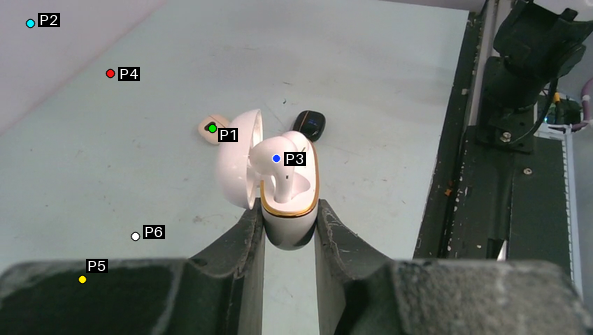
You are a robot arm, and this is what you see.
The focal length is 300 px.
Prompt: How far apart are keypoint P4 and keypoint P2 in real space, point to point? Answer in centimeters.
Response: 13.7

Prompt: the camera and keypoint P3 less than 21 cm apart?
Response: Yes

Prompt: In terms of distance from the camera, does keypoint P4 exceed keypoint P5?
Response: Yes

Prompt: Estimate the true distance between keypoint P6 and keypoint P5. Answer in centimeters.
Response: 41.2

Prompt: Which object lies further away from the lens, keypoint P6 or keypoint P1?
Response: keypoint P1

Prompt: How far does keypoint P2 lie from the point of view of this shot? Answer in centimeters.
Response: 52.9

